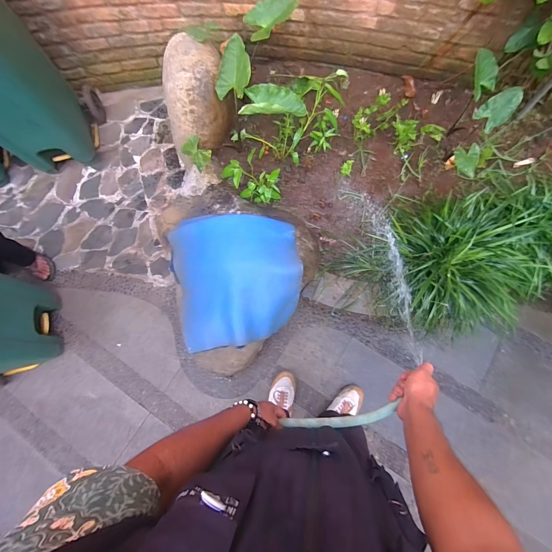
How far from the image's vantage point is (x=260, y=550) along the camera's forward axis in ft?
0.700

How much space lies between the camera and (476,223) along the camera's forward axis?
1.063 metres

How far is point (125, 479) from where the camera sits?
1.019ft

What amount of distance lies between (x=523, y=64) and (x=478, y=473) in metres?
1.877

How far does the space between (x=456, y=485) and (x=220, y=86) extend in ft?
4.735

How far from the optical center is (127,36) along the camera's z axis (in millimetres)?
1443

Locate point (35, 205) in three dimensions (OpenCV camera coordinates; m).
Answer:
(-1.298, -0.380, 1.523)

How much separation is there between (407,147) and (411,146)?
4.7 centimetres

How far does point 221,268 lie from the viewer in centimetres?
113.4

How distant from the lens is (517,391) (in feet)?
4.054

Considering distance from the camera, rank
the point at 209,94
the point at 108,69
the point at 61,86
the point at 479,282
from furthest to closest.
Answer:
the point at 108,69 > the point at 61,86 > the point at 209,94 > the point at 479,282

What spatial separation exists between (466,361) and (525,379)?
266 millimetres

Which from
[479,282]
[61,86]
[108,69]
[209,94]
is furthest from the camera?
[108,69]

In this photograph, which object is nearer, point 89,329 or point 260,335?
point 260,335

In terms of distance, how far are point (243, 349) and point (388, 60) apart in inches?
63.53

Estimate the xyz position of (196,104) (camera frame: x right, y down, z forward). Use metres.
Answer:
(-0.339, -0.730, 1.197)

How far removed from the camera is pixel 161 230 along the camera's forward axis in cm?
145.3

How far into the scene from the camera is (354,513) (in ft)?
0.883

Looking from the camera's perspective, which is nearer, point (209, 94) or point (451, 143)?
point (209, 94)

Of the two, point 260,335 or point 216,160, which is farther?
point 216,160

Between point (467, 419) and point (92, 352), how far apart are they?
173.5 cm

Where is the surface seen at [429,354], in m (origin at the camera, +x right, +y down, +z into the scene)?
(0.700, 0.355, 1.282)

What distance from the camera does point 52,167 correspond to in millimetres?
1500
